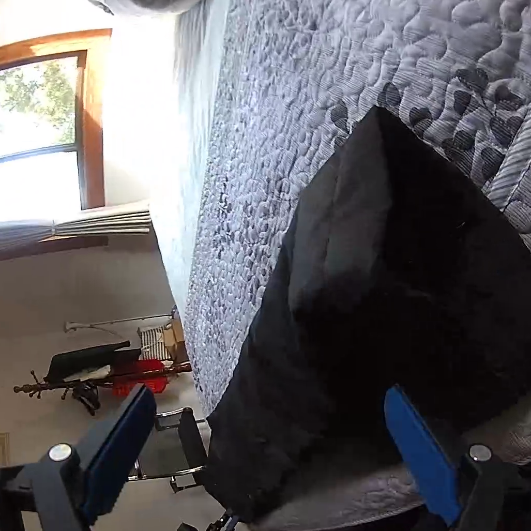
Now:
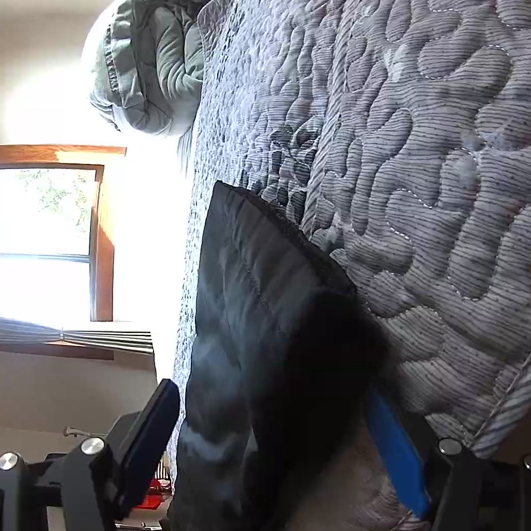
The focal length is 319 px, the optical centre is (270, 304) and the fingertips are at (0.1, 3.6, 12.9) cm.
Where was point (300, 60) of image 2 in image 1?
[505, 10]
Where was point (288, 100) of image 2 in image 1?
[484, 43]
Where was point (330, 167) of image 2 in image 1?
out of view
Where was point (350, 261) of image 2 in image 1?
out of view
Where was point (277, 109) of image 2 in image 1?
[464, 44]
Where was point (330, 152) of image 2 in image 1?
out of view
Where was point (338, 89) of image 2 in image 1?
out of view
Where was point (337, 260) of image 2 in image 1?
out of view
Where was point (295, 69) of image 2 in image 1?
[497, 15]
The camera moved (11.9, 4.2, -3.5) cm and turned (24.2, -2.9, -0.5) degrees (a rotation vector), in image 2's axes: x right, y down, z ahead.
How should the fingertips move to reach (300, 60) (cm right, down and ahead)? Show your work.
Same point in image 1: (505, 10)
Lens distortion: too large to triangulate
Depth ≈ 16.7 cm
Right of the camera ≈ 2.0 cm
Down from the camera ≈ -16.4 cm
From the fingertips = (right, down, depth) − fingertips = (2.0, -16.4, 16.7) − (0.1, 3.6, 12.9) = (1.9, -20.0, 3.8) cm
Between the fingers? no
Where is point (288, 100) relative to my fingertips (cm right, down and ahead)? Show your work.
Same point in image 1: (484, 43)
Lens distortion: too large to triangulate
Depth ≈ 18.8 cm
Right of the camera ≈ 1.2 cm
Down from the camera ≈ -14.1 cm
From the fingertips = (right, down, depth) − fingertips = (1.2, -14.1, 18.8) − (0.1, 3.6, 12.9) = (1.1, -17.7, 5.9) cm
Between the fingers? no
